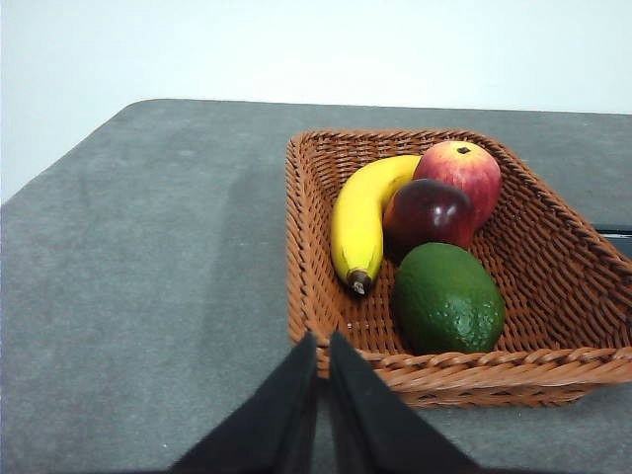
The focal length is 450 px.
Input: Does the camera see the banana at column 359, row 218 from a shorter distance than the brown basket at column 326, row 295?
A) No B) Yes
Output: A
Input: Camera-to-dark red fruit at column 430, row 212 range?
A) 122 mm B) 190 mm C) 296 mm
Output: C
Input: When you look at this photo, can you tell me which of the two, point column 415, row 416 or point column 530, row 220, is positioned farther away from the camera that took it?
A) point column 530, row 220 B) point column 415, row 416
Output: A
Input: For this image, determine the depth of point column 414, row 40.
A) 1153 mm B) 3547 mm C) 657 mm D) 2022 mm
Output: C
Input: what is distance of point column 194, row 232 to the camera
A) 383 mm B) 842 mm C) 174 mm
Output: A
Input: Estimate the real-world distance between the brown basket at column 326, row 295 and the dark red fruit at column 430, row 212.
A) 207 mm B) 138 mm C) 91 mm
Output: C
Input: need distance the banana at column 359, row 218 to point column 253, row 201
A) 152 mm B) 236 mm
Output: A
